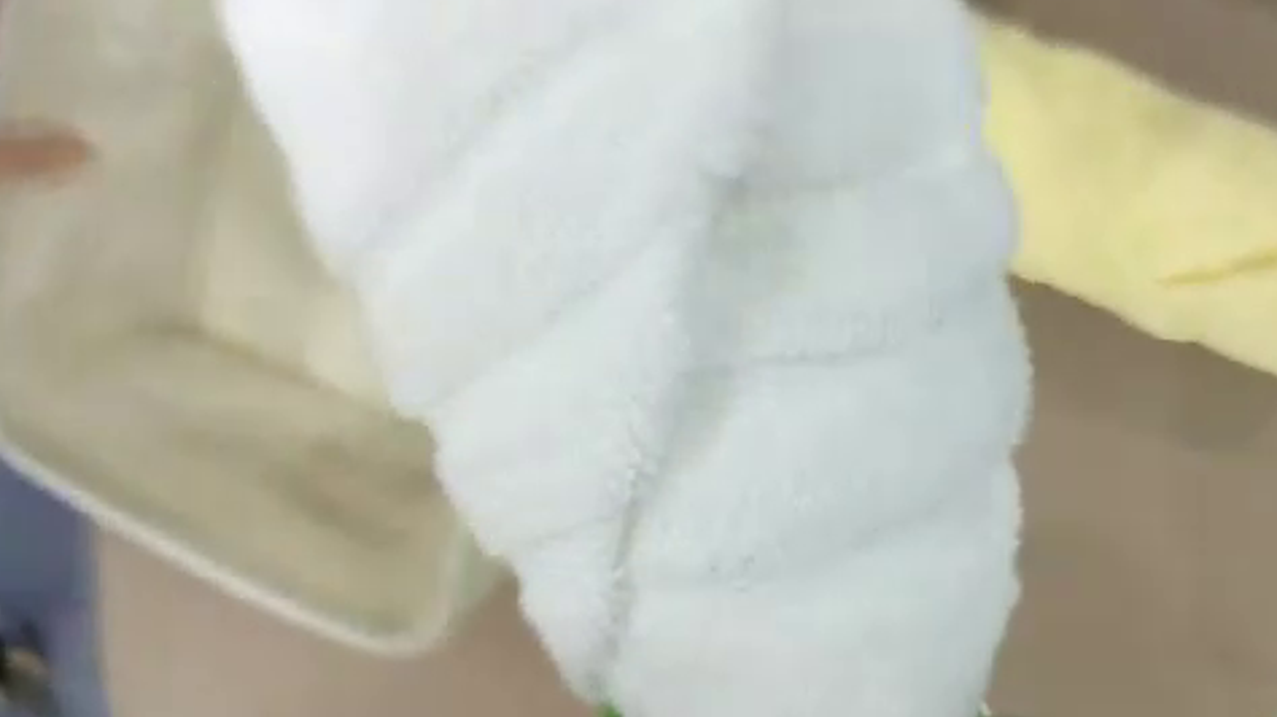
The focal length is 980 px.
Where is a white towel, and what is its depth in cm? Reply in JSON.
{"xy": [618, 98], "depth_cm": 7.8}
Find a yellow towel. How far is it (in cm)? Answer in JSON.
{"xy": [1173, 214], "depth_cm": 27.4}
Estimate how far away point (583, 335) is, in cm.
8.5
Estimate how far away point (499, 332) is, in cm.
8.6
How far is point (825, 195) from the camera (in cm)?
8.6
